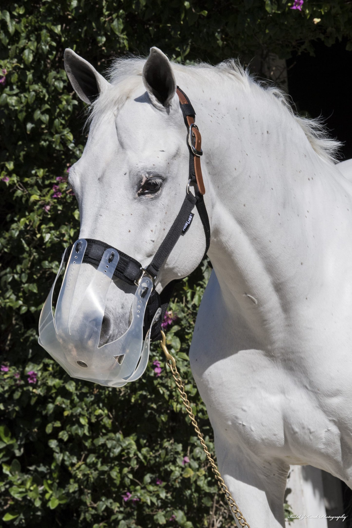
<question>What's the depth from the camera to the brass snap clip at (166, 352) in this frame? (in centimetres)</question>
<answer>151.0 cm.</answer>
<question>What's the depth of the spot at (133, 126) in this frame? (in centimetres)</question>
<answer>136.9 cm.</answer>
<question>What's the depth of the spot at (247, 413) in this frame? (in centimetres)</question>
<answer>161.0 cm.</answer>
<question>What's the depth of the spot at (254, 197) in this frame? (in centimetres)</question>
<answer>149.5 cm.</answer>
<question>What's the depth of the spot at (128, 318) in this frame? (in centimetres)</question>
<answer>136.7 cm.</answer>
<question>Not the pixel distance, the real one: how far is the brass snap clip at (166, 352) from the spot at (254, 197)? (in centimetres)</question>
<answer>35.1 cm.</answer>
